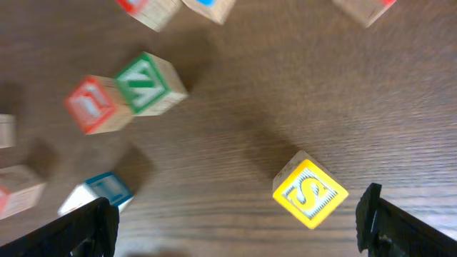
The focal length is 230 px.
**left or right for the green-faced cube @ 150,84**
Left.

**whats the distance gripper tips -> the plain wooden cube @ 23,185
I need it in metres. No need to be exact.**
0.20 metres.

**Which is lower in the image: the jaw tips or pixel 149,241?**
Pixel 149,241.

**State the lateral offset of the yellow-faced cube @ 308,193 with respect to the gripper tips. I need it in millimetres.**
47 millimetres right.

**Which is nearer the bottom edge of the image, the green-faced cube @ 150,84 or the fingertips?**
The fingertips.

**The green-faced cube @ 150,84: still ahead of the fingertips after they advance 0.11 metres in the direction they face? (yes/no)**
No.

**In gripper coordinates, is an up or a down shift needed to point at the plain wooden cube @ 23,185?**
Down.

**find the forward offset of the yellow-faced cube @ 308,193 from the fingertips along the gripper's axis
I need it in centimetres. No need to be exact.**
3 centimetres.

